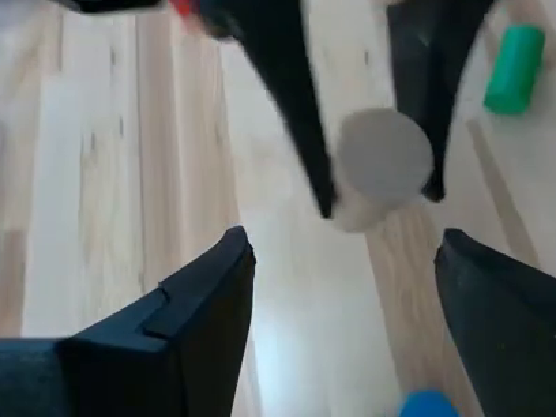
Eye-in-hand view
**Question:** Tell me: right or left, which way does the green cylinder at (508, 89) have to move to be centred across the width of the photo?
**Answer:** left

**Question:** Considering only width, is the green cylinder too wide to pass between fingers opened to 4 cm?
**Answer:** no

